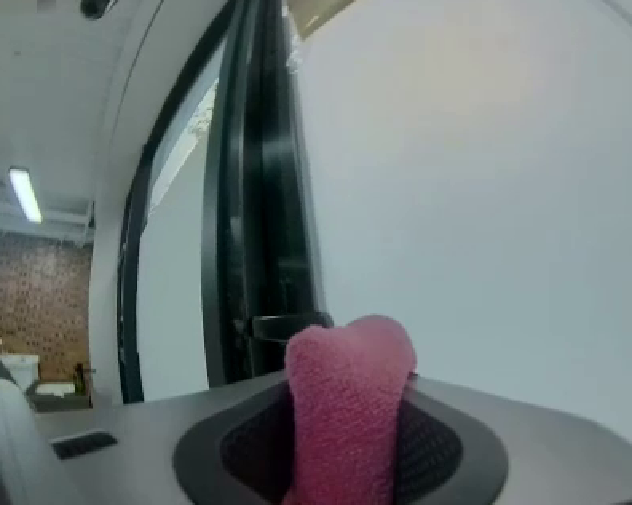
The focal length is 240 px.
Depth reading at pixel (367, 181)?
Looks like 23.8 cm.
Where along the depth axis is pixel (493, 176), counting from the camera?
16.2 cm or so.
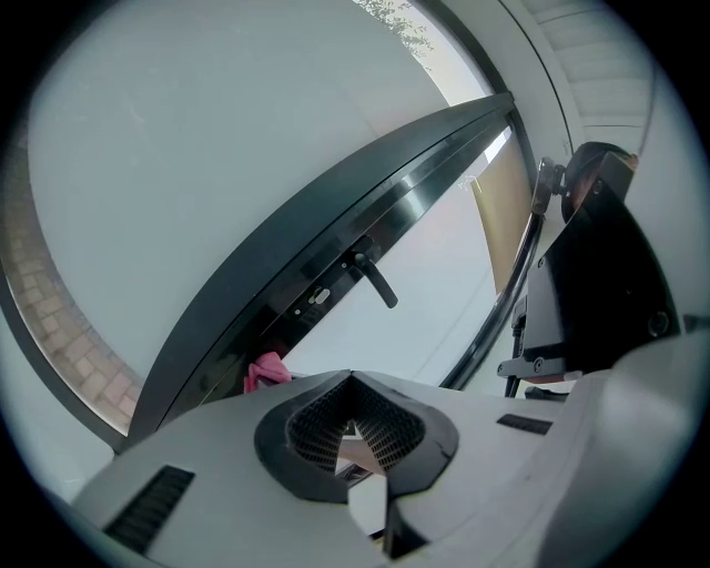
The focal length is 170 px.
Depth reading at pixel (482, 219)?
Looks like 52.5 cm.
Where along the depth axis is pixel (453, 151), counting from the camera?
34.1 cm or so.
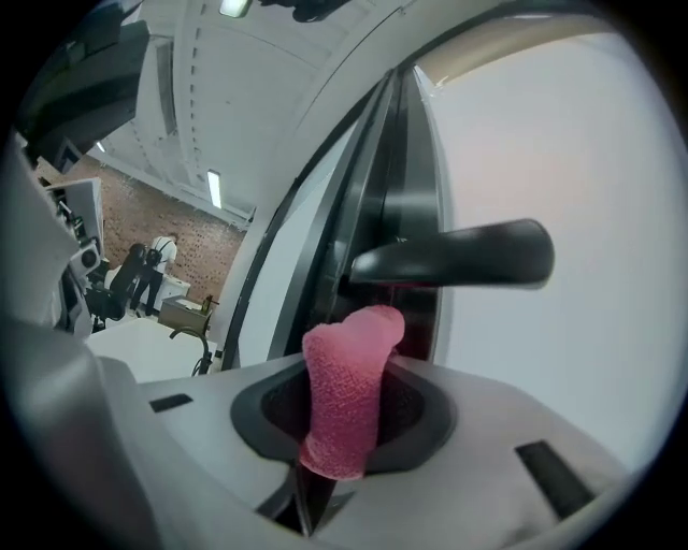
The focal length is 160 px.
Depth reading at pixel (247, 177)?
Looks like 200.0 cm.
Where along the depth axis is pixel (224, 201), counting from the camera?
266.2 cm or so.
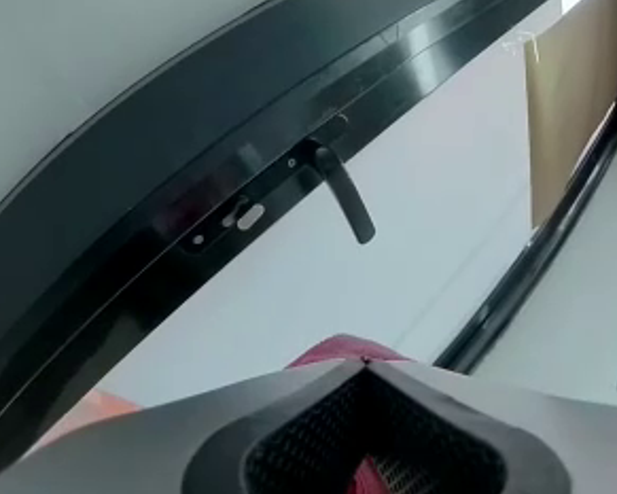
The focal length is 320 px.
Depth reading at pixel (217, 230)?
Looks like 28.6 cm.
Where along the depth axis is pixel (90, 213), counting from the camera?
22.1 cm or so.
